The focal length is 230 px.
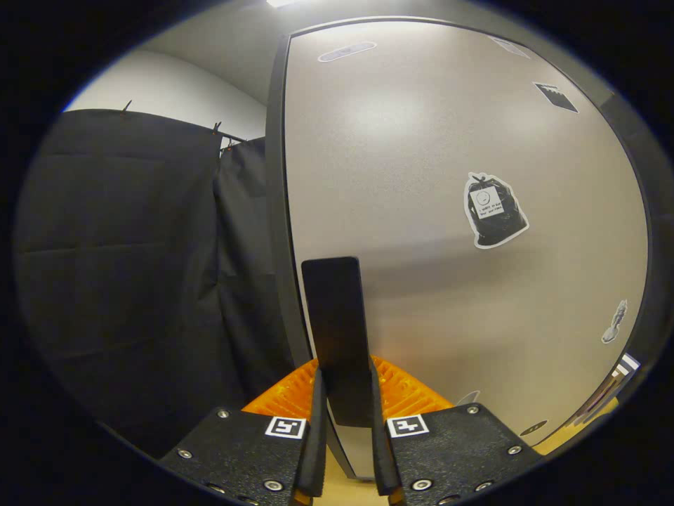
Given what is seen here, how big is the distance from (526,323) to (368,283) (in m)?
0.12

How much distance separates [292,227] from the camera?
0.15 meters

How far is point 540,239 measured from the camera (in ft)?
0.36

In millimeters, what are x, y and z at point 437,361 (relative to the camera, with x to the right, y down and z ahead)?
(66, 83, 127)

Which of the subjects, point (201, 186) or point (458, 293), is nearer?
point (458, 293)

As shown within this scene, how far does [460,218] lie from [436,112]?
9.3 cm

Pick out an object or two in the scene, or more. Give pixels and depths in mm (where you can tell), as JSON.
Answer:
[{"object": "black bag", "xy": [493, 209], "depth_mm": 119}, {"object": "flat black handle", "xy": [336, 330], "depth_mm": 109}, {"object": "beige cabinet door", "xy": [457, 197], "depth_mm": 125}, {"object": "white wall", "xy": [168, 88]}]

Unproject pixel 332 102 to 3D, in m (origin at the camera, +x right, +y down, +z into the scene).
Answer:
(-0.006, -0.135, 0.144)

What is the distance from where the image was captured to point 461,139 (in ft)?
0.40

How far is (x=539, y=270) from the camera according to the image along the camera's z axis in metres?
0.11

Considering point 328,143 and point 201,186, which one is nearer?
point 328,143

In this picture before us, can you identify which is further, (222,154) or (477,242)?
(222,154)

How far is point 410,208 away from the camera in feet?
0.43

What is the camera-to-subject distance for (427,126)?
0.13 m

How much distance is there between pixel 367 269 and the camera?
139 mm

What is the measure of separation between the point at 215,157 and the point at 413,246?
1325 millimetres

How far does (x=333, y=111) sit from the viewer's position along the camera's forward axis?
0.14m
